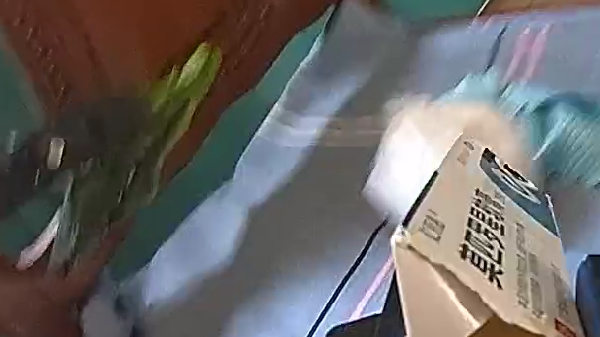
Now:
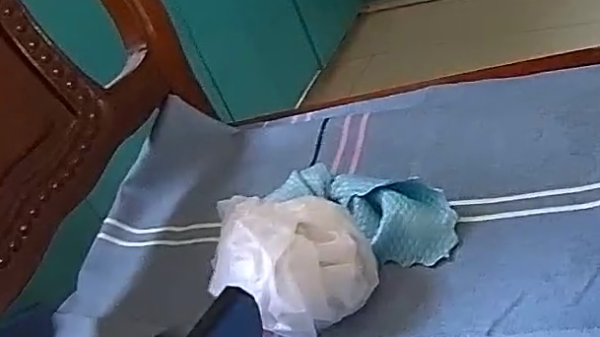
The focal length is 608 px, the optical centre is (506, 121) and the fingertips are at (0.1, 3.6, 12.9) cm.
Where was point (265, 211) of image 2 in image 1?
[434, 112]
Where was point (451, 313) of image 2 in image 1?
out of view
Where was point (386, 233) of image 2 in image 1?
[553, 145]
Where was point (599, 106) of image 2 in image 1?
out of view
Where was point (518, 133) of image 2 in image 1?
out of view
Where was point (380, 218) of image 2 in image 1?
[549, 130]
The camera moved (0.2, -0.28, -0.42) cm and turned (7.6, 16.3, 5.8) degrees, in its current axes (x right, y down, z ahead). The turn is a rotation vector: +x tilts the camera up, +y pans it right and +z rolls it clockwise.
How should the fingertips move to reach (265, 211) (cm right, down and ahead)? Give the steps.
Match in image 1: (434, 112)
Lens distortion: too large to triangulate
Depth ≈ 26.8 cm
Right of the camera ≈ -11.3 cm
Down from the camera ≈ 4.2 cm
Offset = (right, down, depth) - fingertips = (-11.3, 4.2, 26.8) - (0.1, 3.6, 12.9) = (-11.4, 0.6, 13.9) cm
Between the fingers? no
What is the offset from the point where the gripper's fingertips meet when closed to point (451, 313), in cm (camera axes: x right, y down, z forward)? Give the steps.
Match in image 1: out of view, so can't triangulate
Depth ≈ 27.0 cm
Right of the camera ≈ -2.5 cm
Down from the camera ≈ 8.9 cm
Offset = (right, down, depth) - fingertips = (-2.5, 8.9, 27.0) - (0.1, 3.6, 12.9) = (-2.6, 5.3, 14.1) cm
Between the fingers? no
